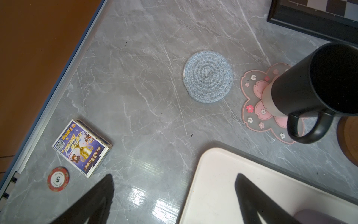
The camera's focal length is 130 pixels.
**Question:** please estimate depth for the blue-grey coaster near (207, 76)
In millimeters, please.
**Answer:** Around 261 millimeters.

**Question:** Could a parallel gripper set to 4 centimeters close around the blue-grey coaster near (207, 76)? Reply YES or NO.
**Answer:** NO

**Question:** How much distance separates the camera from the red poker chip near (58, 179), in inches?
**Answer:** Roughly 9 inches.

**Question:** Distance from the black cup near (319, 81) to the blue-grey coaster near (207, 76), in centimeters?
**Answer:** 18 centimeters

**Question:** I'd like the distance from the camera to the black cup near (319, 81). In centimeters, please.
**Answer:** It's 21 centimeters away.

